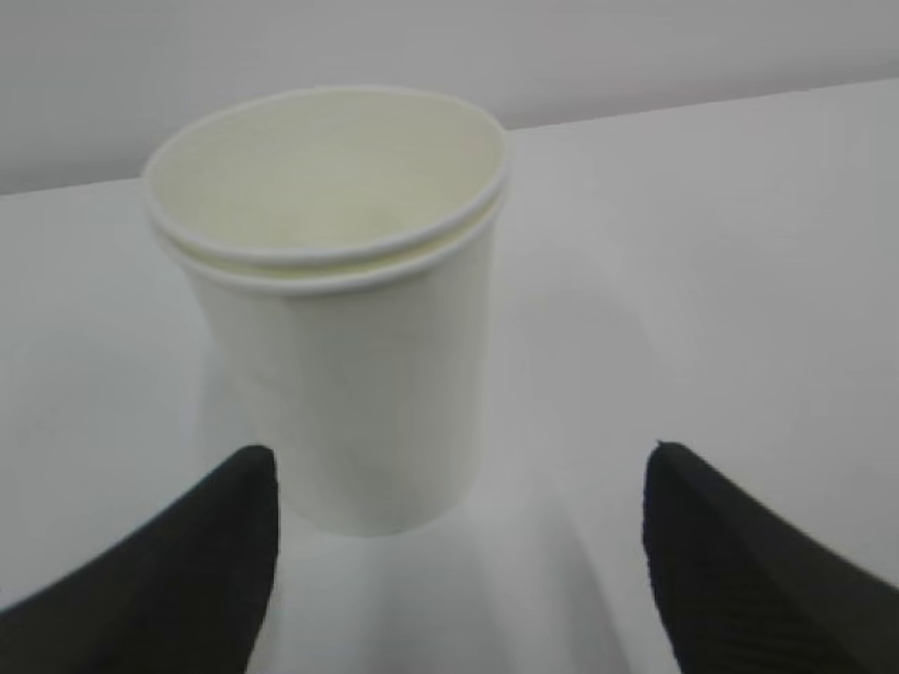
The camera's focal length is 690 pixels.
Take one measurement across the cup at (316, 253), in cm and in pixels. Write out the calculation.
Real size ~ 9.9 cm
Endpoints: (288, 502), (336, 87)
Size in the image = sqrt((336 - 288)**2 + (502 - 87)**2) = 418 px
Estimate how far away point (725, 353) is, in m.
0.210
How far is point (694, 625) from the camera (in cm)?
9.5
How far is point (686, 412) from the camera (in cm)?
19.1
